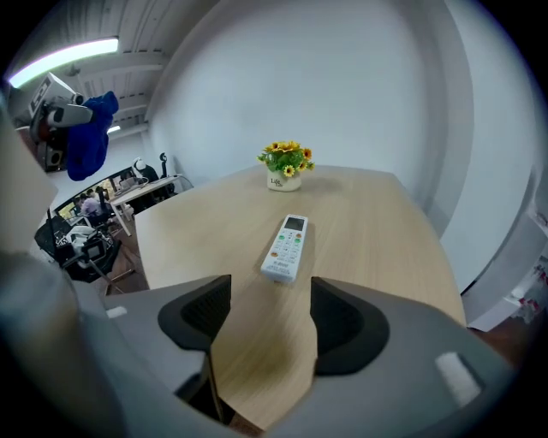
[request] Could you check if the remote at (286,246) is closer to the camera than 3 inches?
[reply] No
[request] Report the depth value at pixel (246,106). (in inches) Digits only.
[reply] 33.3
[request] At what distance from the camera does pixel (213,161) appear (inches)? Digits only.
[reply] 54.3
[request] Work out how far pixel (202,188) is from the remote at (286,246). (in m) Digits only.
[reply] 0.558
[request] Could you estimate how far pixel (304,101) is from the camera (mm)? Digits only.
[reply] 640
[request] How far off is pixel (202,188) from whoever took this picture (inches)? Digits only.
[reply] 22.2
